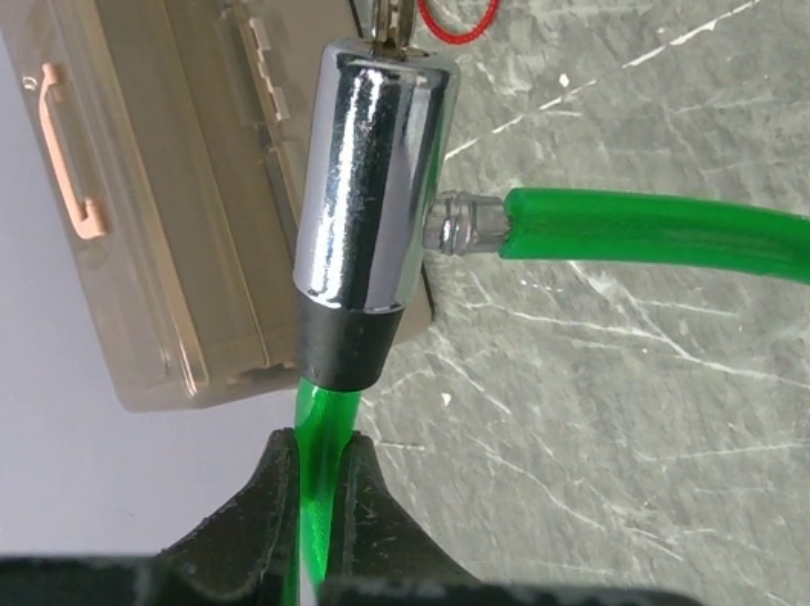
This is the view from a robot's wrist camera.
The chrome cylinder is at a depth of 3.6 inches.
In real life, the chrome cylinder is about 1.6 inches long.
The chrome cylinder has a width of 0.8 inches.
